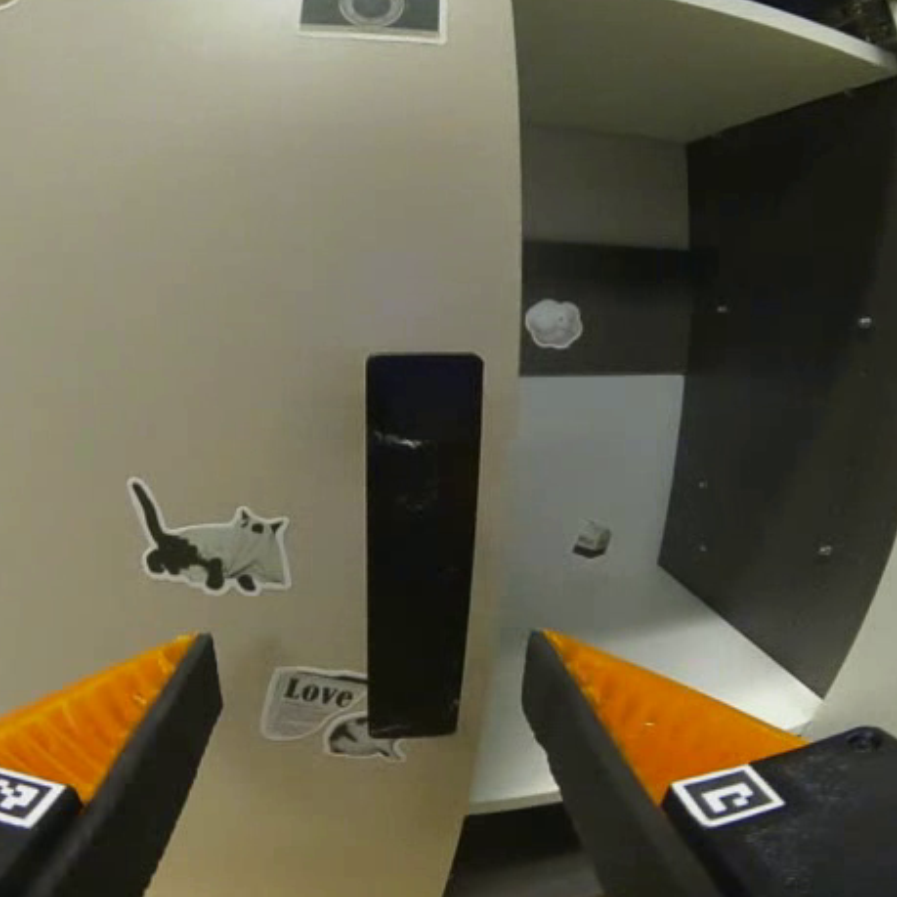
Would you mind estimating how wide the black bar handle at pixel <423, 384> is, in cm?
2.9 cm.
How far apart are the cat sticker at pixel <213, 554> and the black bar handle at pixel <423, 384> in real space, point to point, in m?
0.101 m.
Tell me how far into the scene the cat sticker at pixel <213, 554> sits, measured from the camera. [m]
0.195 m.
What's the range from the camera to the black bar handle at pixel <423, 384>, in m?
0.156 m.
